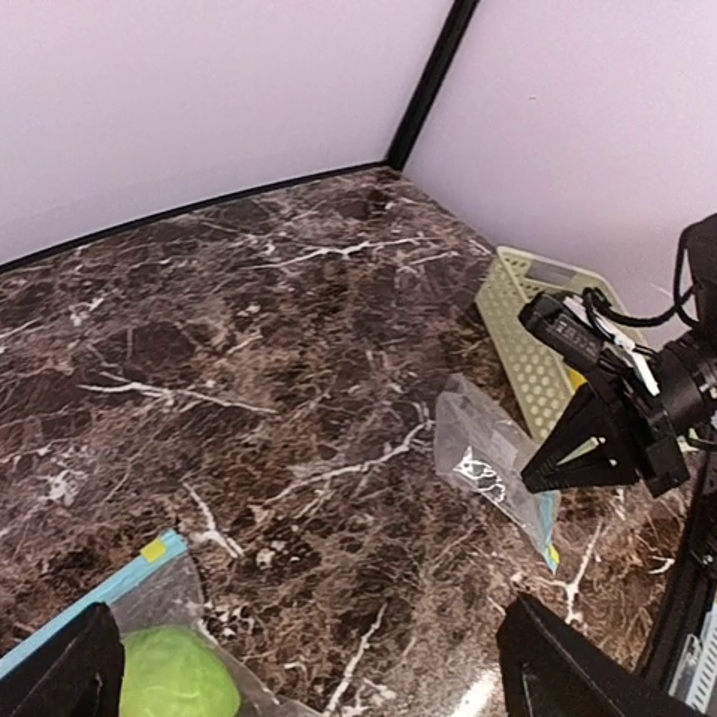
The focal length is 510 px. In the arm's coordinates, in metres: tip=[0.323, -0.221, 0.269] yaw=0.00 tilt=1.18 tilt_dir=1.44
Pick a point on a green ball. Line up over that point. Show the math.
Green ball: at (175, 678)
Spot straight below the gripper: (209, 699)
Gap right in the image ≈ -0.018 m
Gap up in the image ≈ 0.010 m
Image right, in the arm's axes = (cos(yaw), sin(yaw)) = (cos(0.00), sin(0.00)) = (1.000, 0.000)
Image up, in the arm's axes = (-sin(yaw), cos(yaw)) = (0.000, 1.000)
Move = gap right × image right + gap up × image up = -0.018 × (1.000, 0.000) + 0.010 × (0.000, 1.000) = (-0.018, 0.010) m
Target = tip + move = (0.323, -0.221) + (-0.018, 0.010) = (0.305, -0.211) m
Length of the move = √((-0.018)² + 0.010²) = 0.021 m
Lined up before the move (within 0.02 m)? 0.021 ≥ 0.02, so no
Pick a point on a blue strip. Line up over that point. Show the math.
Blue strip: at (139, 568)
Spot straight below the gripper: (209, 699)
Gap right in the image ≈ -0.044 m
Gap up in the image ≈ 0.075 m
Image right, in the arm's axes = (cos(yaw), sin(yaw)) = (cos(0.00), sin(0.00)) = (1.000, 0.000)
Image up, in the arm's axes = (-sin(yaw), cos(yaw)) = (0.000, 1.000)
Move = gap right × image right + gap up × image up = -0.044 × (1.000, 0.000) + 0.075 × (0.000, 1.000) = (-0.044, 0.075) m
Target = tip + move = (0.323, -0.221) + (-0.044, 0.075) = (0.279, -0.146) m
Length of the move = √((-0.044)² + 0.075²) = 0.087 m
Lined up before the move (within 0.02 m)? 0.087 ≥ 0.02, so no
